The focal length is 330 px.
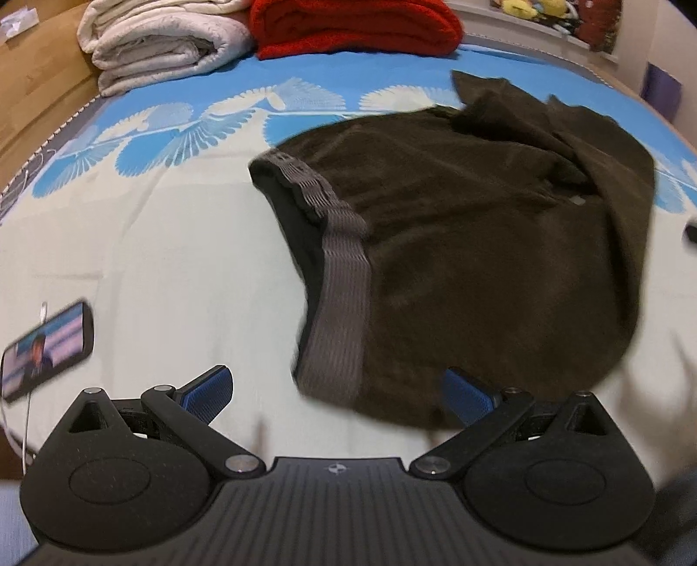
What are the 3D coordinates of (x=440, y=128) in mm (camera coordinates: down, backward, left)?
(-239, -422, -148)

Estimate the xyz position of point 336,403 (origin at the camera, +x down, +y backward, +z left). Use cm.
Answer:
(7.4, -20.4, 0.2)

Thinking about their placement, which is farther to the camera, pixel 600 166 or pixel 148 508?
pixel 600 166

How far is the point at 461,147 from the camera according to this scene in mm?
381

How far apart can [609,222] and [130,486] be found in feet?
1.363

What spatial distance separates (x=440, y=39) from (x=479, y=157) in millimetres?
612

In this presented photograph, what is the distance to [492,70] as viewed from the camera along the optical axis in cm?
67.5

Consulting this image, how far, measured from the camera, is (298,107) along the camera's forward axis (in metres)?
0.497

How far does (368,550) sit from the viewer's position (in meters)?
0.038

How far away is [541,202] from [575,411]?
0.996ft

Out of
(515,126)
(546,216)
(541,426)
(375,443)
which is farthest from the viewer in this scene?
(515,126)

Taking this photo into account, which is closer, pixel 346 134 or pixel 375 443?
pixel 375 443

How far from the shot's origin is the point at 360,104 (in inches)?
19.67

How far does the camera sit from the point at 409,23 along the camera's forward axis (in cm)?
63.1

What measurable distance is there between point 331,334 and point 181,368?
129 mm

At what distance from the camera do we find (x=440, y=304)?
0.811 ft

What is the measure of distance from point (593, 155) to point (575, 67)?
1127 mm

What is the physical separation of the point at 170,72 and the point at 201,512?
107.2cm

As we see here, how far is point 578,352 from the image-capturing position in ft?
0.699

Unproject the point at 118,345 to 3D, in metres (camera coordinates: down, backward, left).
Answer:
(0.052, -0.250, 0.208)

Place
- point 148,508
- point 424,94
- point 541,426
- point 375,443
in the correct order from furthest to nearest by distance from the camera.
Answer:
point 424,94 → point 375,443 → point 541,426 → point 148,508

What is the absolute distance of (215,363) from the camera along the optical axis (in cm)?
23.9

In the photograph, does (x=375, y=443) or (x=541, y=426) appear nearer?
(x=541, y=426)
